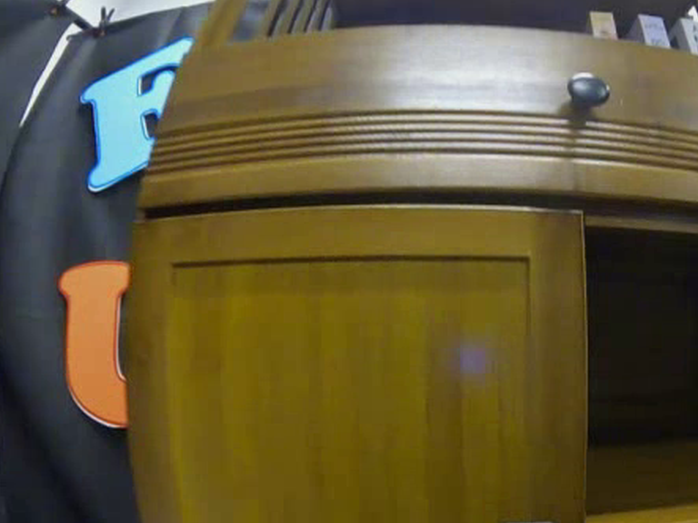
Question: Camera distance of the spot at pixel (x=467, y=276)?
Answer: 10.1 in

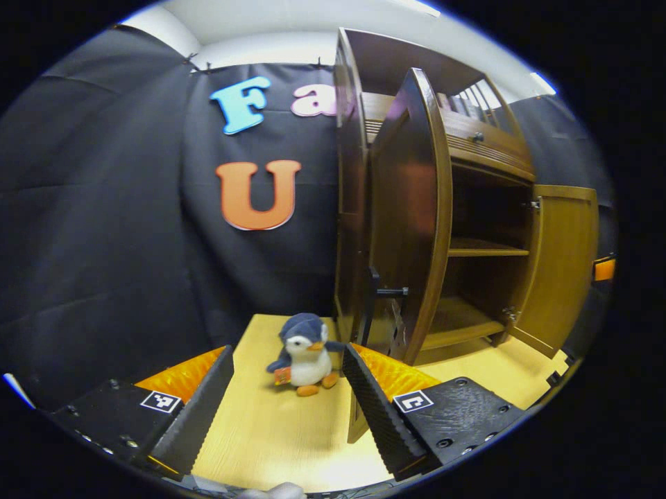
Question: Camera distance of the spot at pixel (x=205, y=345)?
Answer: 27.3 in

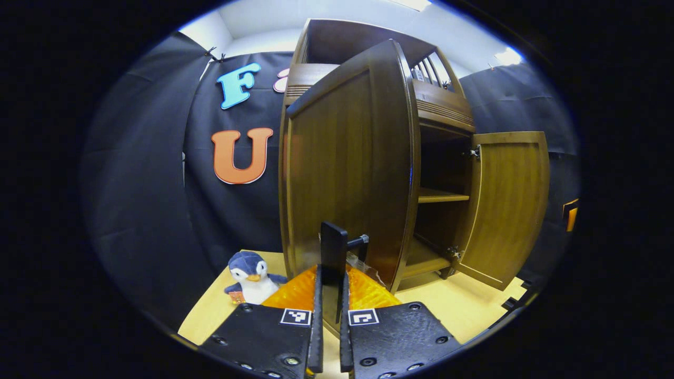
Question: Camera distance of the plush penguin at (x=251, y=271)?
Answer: 12.3 in

